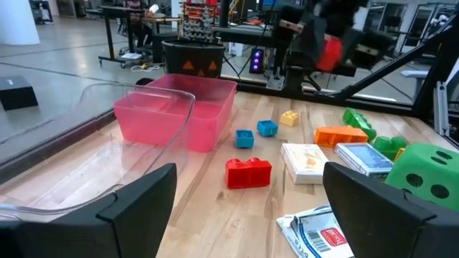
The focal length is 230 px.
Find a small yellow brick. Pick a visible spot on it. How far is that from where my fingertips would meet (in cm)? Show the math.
Where the fingertips would meet: pixel (253, 172), depth ≈ 11.0 cm
Small yellow brick: pixel (288, 118), depth ≈ 53.9 cm
Forward = object depth − fingertip depth = 53.9 − 11.0 = 42.9 cm
Right of the fingertips ≈ 12.2 cm
Down from the fingertips ≈ -4.9 cm
Straight-line distance = √(forward² + right² + down²) = √(42.9² + 12.2² + (-4.9)²) = 44.9 cm
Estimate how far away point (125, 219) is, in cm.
6.4
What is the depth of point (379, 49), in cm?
37.5
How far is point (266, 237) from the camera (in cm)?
26.2
